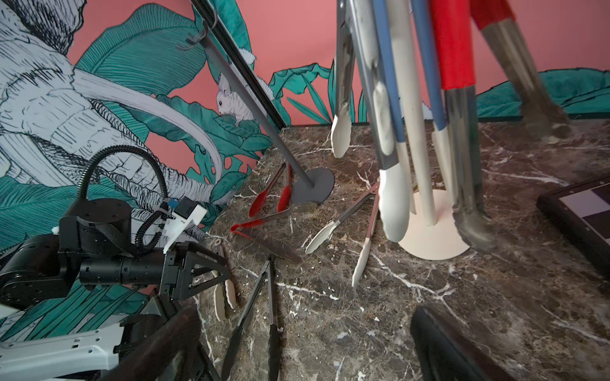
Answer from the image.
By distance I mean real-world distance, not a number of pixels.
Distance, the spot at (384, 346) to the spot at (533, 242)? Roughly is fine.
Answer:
Approx. 267 millimeters.
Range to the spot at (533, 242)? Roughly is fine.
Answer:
Approx. 317 millimeters.
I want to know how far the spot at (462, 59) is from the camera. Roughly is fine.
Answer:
Approx. 146 millimeters.
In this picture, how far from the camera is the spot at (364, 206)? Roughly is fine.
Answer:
Approx. 499 millimeters.
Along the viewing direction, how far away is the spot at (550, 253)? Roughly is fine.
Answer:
Approx. 301 millimeters.
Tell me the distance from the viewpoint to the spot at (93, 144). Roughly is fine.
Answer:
Approx. 570 millimeters.
